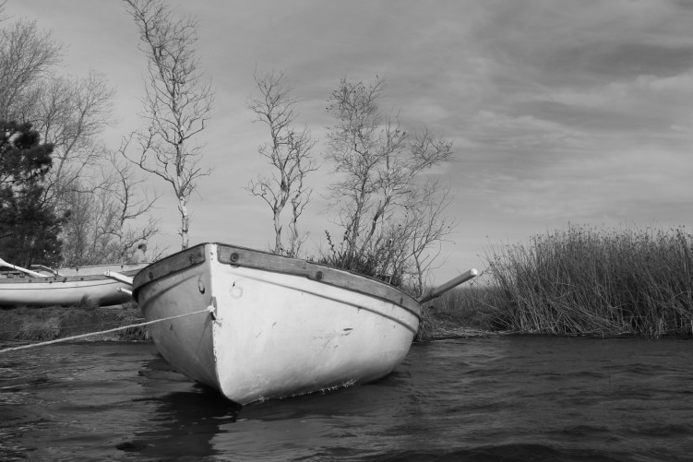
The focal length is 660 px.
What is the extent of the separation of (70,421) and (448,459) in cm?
331

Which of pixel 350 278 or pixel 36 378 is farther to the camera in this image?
pixel 36 378

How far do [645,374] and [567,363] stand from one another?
57.7 inches

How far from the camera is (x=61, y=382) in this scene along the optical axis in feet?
25.9

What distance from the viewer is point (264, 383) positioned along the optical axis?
6.06 m

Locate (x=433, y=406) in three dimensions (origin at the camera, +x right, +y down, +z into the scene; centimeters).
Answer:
(86, 174, 653)

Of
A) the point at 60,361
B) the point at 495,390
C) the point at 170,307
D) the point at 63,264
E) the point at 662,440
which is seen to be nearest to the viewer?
the point at 662,440

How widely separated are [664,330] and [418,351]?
583 centimetres

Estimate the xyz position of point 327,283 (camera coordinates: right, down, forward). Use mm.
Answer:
(-181, 492, 6136)

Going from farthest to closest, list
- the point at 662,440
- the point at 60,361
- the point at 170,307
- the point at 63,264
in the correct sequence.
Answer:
the point at 63,264
the point at 60,361
the point at 170,307
the point at 662,440

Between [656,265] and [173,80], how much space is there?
16.4 m

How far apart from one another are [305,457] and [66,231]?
3213 cm

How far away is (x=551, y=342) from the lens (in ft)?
43.2

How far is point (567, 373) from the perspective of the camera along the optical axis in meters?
8.68

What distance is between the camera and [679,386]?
731 centimetres

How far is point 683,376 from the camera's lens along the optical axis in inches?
316

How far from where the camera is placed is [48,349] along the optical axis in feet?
38.7

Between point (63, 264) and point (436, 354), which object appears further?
point (63, 264)

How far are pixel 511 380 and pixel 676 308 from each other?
7.35m

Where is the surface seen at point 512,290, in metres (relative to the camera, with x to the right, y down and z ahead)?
(3.98, 1.42, 15.81)

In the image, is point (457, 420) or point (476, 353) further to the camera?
point (476, 353)

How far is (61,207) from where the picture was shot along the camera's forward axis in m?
27.1

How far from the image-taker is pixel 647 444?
15.8ft
